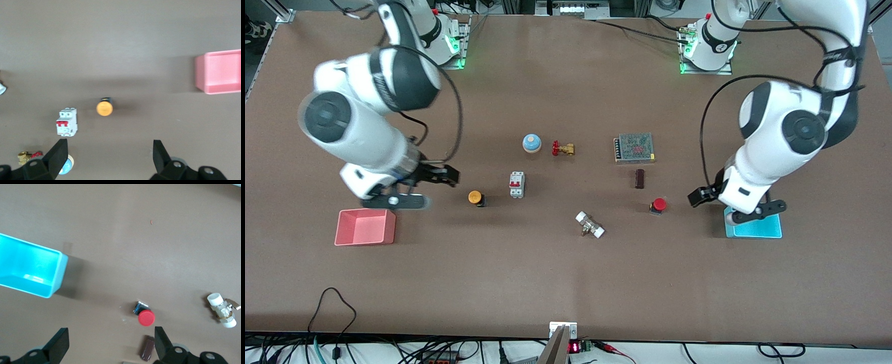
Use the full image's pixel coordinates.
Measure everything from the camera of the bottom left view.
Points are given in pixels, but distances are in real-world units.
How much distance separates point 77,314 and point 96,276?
0.385 ft

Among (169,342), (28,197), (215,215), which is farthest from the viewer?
(215,215)

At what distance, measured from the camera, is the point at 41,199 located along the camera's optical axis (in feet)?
1.197

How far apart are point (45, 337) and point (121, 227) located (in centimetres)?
36.8

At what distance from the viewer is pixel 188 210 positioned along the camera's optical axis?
0.383m

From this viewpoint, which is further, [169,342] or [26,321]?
[26,321]

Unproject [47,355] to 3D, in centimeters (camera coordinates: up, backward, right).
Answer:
(-6.0, -10.9, -5.6)

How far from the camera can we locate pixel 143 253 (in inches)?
15.40

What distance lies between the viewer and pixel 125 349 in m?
0.420

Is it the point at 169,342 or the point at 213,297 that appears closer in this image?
the point at 169,342

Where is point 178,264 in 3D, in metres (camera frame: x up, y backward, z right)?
(0.031, -0.398, 0.155)

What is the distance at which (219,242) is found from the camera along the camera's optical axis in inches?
15.60

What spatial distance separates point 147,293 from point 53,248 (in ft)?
0.912

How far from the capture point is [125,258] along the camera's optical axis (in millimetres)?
391

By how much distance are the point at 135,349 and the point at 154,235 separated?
0.326m

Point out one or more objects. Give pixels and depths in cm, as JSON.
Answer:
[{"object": "red button", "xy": [146, 318], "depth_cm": 33.9}]

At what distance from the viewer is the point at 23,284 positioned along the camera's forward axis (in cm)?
35.3

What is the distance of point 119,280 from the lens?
39.7cm
